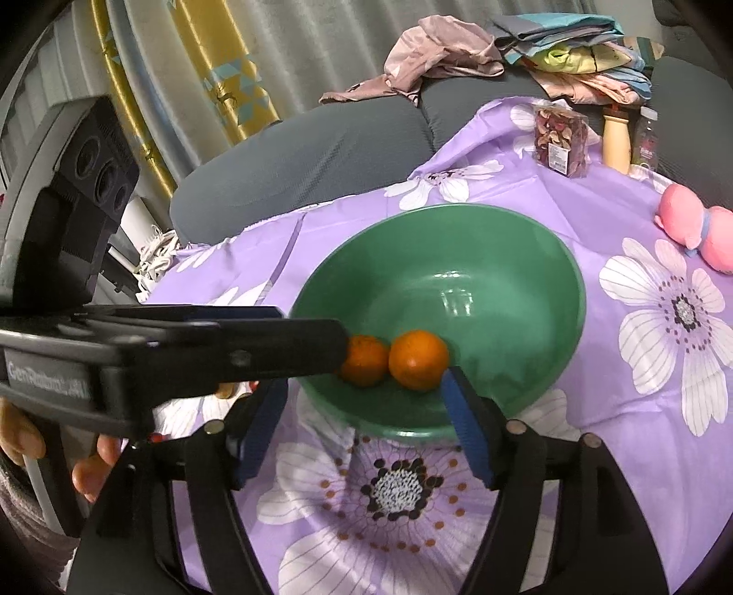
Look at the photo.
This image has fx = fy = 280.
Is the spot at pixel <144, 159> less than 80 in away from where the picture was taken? Yes.
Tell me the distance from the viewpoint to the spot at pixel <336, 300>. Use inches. 9.8 in.
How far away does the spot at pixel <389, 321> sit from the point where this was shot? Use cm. 26.3 cm.
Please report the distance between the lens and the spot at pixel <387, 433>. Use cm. 11.9 cm.
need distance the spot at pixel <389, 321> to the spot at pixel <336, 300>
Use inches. 2.1 in.
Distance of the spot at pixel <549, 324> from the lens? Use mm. 186 mm.
